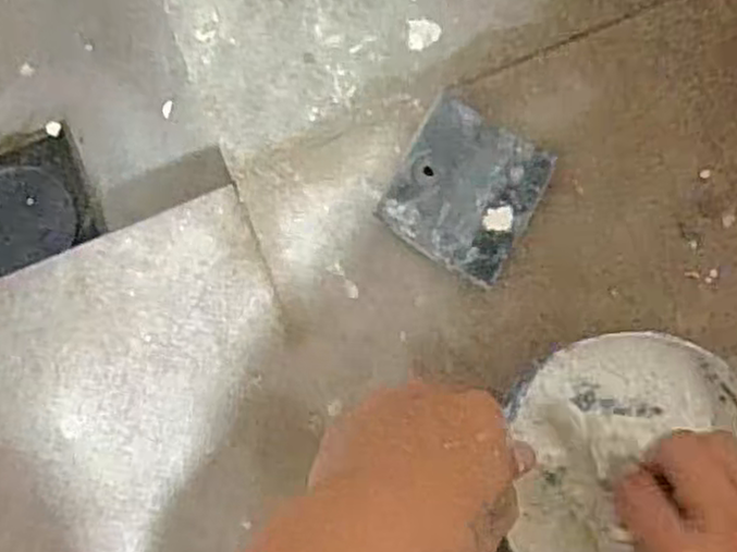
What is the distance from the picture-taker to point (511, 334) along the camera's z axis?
0.43 metres

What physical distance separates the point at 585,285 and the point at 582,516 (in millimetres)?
120

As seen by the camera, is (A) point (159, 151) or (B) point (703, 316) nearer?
(B) point (703, 316)

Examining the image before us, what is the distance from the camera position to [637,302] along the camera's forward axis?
1.399 ft

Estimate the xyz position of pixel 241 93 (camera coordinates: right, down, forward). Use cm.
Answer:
(-7.1, -10.2, 44.1)

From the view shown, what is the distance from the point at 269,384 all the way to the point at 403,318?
0.267 ft

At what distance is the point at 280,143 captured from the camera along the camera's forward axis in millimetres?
439

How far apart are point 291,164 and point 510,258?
0.13 m

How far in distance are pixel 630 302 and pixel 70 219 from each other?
0.36 m

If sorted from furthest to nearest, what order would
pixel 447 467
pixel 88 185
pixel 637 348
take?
pixel 88 185 > pixel 637 348 > pixel 447 467

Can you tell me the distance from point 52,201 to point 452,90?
283 mm

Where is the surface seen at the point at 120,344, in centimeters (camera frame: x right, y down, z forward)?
(-13.6, 3.8, 43.6)

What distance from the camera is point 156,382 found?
0.43 m

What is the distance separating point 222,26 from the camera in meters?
0.44

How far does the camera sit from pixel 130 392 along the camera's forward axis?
43.4 cm

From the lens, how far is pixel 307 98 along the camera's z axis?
0.44m

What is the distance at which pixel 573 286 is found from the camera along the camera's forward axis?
42.8cm

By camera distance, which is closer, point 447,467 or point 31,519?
point 447,467

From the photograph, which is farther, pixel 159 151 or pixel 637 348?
pixel 159 151

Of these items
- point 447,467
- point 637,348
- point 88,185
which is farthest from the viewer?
point 88,185

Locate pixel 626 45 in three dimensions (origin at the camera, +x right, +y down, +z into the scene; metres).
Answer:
(0.142, -0.127, 0.435)

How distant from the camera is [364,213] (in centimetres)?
43.4

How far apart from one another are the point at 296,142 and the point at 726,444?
0.863ft
